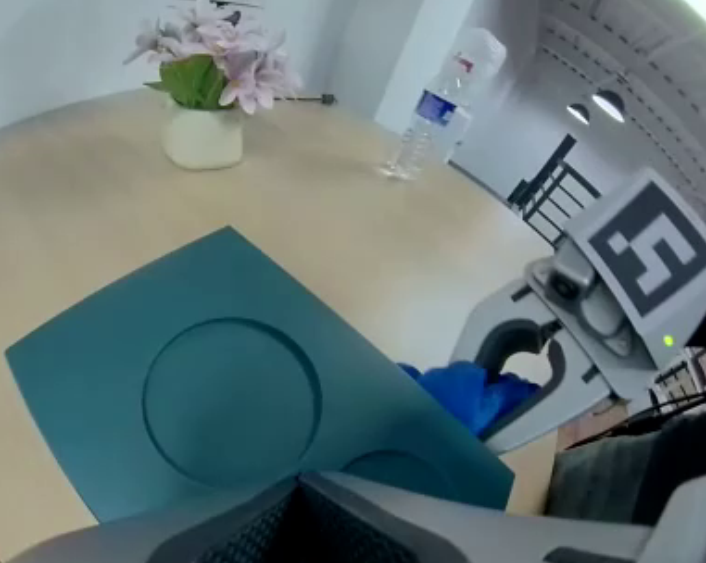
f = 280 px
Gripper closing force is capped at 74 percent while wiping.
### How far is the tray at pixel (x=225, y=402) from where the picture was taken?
0.10 m or so.

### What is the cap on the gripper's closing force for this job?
74 percent

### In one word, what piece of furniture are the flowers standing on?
table

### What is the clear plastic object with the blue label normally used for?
It is used for holding drinking water.

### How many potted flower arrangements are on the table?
just one

